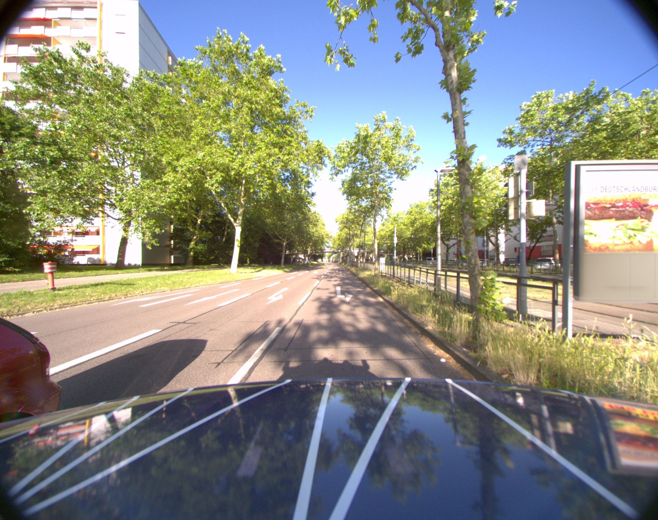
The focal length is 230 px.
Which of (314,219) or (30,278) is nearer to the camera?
(30,278)

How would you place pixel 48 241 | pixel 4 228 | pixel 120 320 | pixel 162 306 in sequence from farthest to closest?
pixel 48 241 > pixel 4 228 > pixel 162 306 > pixel 120 320

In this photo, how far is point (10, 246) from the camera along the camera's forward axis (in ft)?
44.5

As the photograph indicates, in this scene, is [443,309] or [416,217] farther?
[416,217]

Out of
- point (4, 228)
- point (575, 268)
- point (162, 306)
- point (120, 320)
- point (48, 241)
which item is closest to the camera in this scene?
point (575, 268)

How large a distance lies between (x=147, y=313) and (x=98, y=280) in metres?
10.6

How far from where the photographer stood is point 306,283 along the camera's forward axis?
54.8 ft

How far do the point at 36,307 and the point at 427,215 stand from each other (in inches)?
1749

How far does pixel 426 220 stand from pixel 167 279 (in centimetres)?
3706

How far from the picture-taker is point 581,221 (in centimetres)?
316

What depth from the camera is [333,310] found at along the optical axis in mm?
7735

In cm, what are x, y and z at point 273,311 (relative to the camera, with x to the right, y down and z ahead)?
(-194, 168, 794)

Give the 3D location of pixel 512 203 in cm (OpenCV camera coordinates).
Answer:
(453, -146, 573)

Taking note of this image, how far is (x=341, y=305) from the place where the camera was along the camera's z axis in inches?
336

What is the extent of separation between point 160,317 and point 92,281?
11.1 meters

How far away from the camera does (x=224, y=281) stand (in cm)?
1797

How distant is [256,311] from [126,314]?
14.8 feet

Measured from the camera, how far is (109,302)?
32.6 ft

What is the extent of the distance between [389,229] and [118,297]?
170ft

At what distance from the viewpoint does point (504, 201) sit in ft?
96.0

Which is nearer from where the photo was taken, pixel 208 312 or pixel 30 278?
pixel 208 312

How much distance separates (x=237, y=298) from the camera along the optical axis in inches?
432

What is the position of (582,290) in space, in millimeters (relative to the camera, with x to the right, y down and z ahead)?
(3460, 382, 3173)
